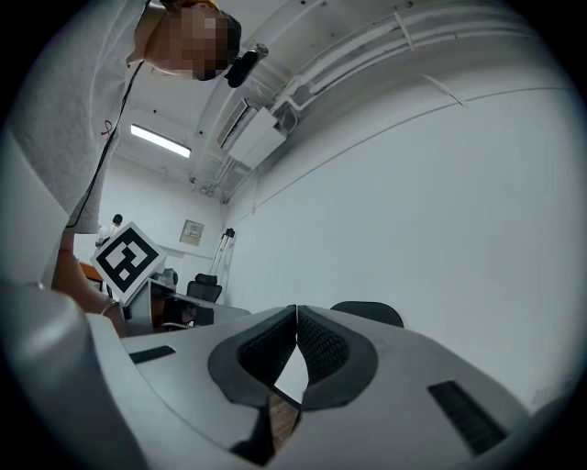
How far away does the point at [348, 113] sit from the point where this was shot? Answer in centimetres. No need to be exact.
Estimated at 117 cm.
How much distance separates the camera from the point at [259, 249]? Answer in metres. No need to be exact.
The point at [259, 249] sits about 1.59 m away.
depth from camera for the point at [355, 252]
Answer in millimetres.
The depth is 788 mm.
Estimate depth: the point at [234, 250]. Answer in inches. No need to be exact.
I'd say 85 in.
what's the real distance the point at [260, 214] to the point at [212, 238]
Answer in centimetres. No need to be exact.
Approximately 189 cm.
